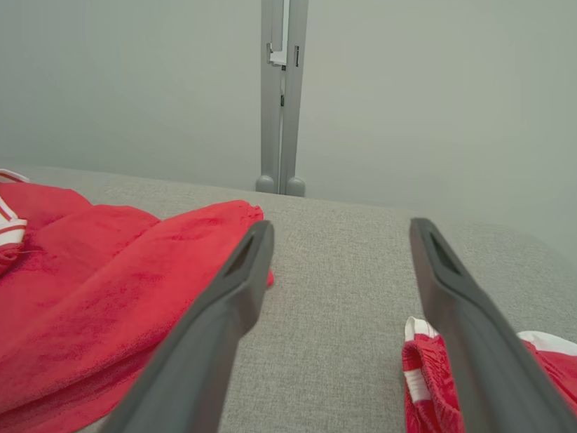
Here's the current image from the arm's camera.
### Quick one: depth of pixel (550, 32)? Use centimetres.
Its depth is about 52.5 cm.

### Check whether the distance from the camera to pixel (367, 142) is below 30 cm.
No.

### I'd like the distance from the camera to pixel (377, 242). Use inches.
The depth is 14.7 in.

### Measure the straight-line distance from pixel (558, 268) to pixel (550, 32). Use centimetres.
~43.1 cm

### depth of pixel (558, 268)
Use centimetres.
The camera is 37.2 cm from pixel (558, 268).

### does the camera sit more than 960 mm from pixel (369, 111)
No.

